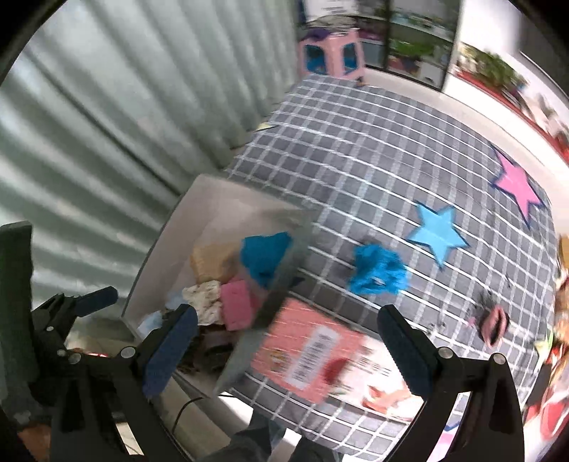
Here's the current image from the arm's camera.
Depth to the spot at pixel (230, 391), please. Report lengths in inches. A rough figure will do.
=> 12 inches
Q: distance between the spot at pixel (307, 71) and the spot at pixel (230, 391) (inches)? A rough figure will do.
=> 65 inches
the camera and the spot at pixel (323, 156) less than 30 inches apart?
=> yes
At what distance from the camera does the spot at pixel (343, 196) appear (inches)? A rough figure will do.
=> 15 inches
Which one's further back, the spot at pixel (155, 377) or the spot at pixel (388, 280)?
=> the spot at pixel (388, 280)
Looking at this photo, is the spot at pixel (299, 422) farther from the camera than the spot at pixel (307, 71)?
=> no
